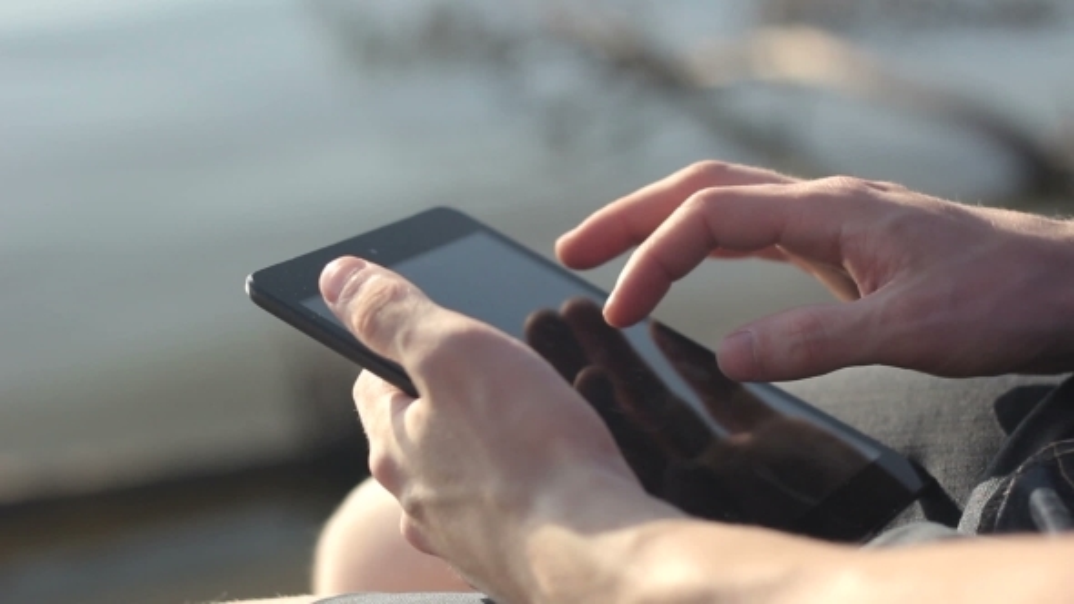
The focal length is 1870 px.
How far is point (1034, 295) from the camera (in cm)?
51.0
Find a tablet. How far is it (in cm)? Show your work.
Position in the image: (623, 382)
Edges: (312, 251), (901, 508)
Apparent span = √((901 - 312)² + (508 - 251)²) = 643 px
Actual span ≈ 17.5 cm
Distance = focal length · actual span / apparent span = 1870 · 17.5 / 643 = 50.9 cm
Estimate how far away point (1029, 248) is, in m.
0.516
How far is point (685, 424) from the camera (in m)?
0.502
